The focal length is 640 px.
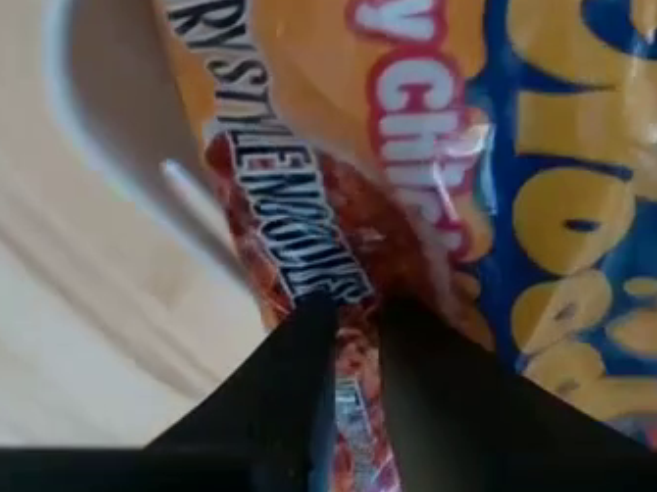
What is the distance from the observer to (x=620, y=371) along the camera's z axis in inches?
4.14

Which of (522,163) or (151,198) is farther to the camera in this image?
(151,198)

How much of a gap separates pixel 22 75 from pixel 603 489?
0.154m

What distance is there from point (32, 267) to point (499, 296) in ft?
0.445

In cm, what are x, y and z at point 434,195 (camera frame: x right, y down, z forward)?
(1.5, -0.7, 9.1)

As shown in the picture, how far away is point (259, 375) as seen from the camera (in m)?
0.074

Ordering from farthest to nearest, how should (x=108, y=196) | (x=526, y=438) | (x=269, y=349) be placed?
(x=108, y=196), (x=269, y=349), (x=526, y=438)

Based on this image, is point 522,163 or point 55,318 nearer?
point 522,163

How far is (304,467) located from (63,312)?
0.148m

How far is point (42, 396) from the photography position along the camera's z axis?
20.0 centimetres

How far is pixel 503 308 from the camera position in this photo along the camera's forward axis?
3.84 inches

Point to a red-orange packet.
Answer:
(606, 112)

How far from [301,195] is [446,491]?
4.5 cm

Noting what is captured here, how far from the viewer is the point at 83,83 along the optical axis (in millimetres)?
158

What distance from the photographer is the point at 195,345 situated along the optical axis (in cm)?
21.2

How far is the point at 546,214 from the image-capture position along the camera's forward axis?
3.57 inches

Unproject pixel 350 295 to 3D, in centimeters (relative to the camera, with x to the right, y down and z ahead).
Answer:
(0.3, 0.8, 10.4)

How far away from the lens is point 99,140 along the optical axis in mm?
166
